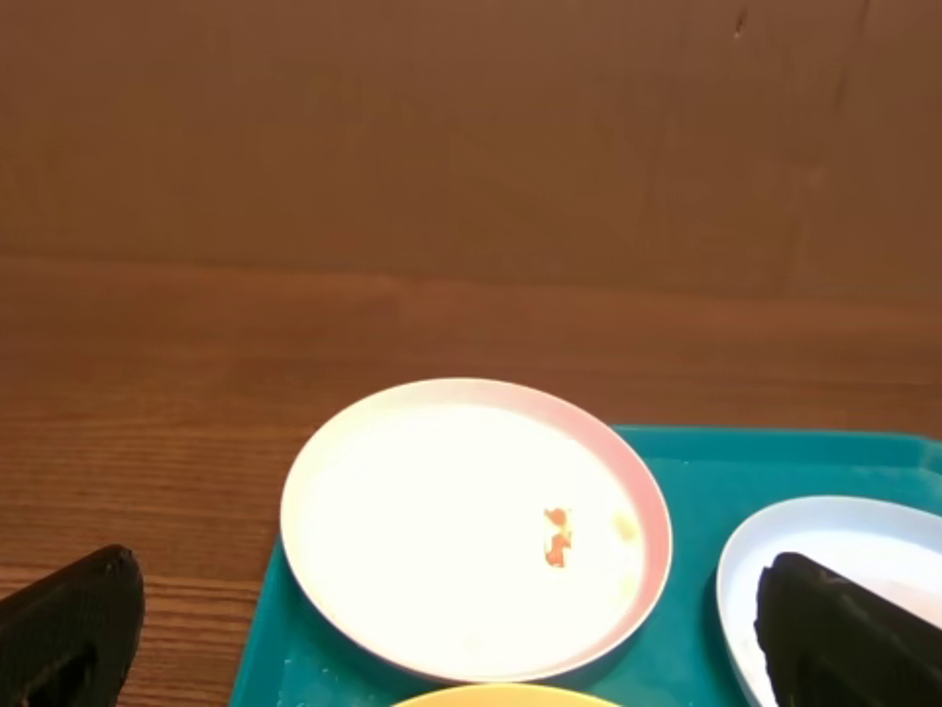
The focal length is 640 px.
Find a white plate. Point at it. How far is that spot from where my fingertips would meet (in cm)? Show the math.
Where the fingertips would meet: pixel (446, 581), depth: about 9.5 cm
White plate: pixel (475, 521), depth: about 32.7 cm
Forward = object depth - fingertip depth = 32.7 - 9.5 = 23.2 cm
Right of the fingertips: about 1.3 cm
Down from the fingertips: about 5.1 cm
Distance = sqrt(forward^2 + right^2 + down^2) = sqrt(23.2^2 + 1.3^2 + 5.1^2) = 23.8 cm
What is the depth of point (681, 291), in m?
0.62
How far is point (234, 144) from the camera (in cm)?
56.5
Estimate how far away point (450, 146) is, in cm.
56.3
